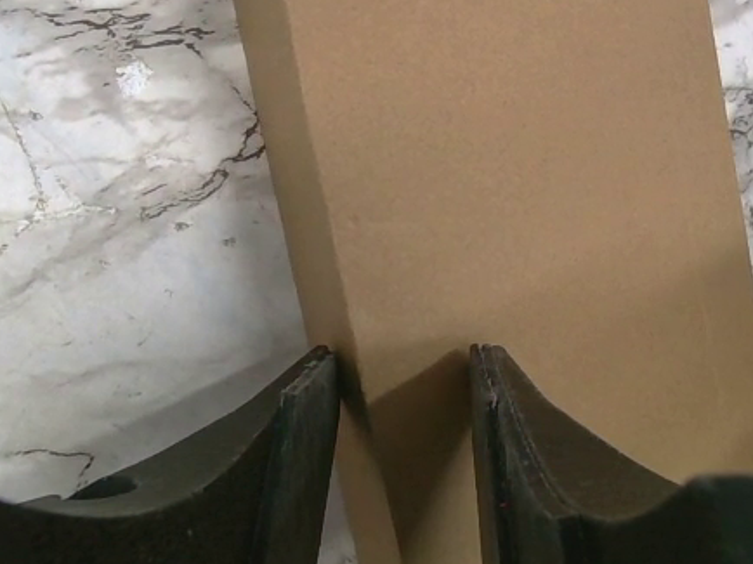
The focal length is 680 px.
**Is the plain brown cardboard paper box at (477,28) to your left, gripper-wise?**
no

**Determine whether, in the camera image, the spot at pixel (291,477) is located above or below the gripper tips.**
The spot at pixel (291,477) appears below the gripper tips in the camera image.

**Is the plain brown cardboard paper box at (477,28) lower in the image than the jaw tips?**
No.

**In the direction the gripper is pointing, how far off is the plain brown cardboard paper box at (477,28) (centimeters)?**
Looking down the gripper's axis, the fingertips are behind the plain brown cardboard paper box at (477,28) by 5.4 cm.

